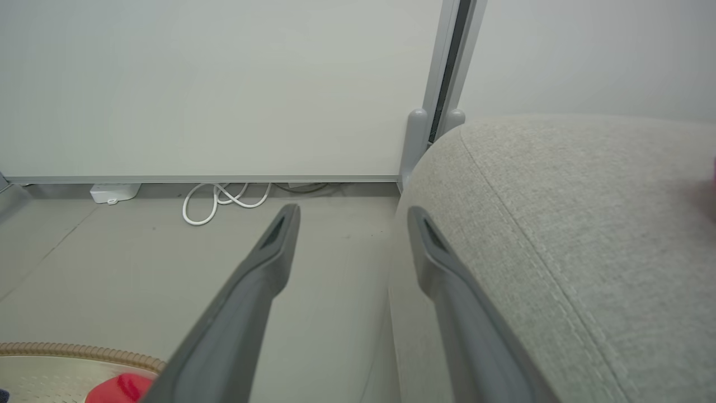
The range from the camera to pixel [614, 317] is 10.6 cm.
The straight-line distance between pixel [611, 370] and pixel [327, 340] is 39.1 cm.
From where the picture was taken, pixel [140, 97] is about 49.8 cm away.
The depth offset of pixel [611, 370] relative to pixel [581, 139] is -10.9 cm.
